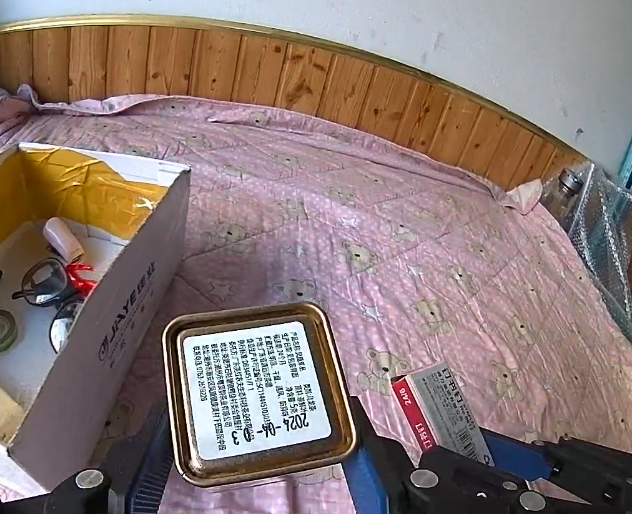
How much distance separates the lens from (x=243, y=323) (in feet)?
0.338

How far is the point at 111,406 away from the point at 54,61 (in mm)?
767

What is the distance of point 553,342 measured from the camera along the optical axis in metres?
0.528

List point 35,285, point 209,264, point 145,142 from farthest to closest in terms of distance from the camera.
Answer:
1. point 145,142
2. point 209,264
3. point 35,285

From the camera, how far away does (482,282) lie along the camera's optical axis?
58.6 centimetres

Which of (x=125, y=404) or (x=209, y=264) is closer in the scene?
(x=125, y=404)

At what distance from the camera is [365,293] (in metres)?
0.477

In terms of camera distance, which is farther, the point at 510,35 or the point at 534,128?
the point at 534,128

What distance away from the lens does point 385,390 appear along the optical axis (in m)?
0.367

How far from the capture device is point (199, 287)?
0.403 meters

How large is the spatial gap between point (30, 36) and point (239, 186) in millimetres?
609

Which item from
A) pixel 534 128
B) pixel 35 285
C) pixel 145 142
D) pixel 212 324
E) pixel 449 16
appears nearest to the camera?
pixel 212 324

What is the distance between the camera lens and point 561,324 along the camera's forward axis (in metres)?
0.578

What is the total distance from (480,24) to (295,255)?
2.269ft

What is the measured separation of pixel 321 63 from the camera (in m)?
0.729

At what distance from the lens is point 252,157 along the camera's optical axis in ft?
2.245

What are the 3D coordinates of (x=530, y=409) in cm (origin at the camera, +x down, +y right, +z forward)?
(17.8, 27.9, 40.4)

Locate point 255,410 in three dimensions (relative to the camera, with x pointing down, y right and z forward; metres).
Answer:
(0.038, -0.015, 0.089)

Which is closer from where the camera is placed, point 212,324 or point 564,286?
point 212,324

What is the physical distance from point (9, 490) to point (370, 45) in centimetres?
89.1

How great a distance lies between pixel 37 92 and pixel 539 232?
122.2 centimetres

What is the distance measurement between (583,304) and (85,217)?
0.896 meters

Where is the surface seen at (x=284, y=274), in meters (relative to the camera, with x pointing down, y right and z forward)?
(0.021, -0.038, 0.460)
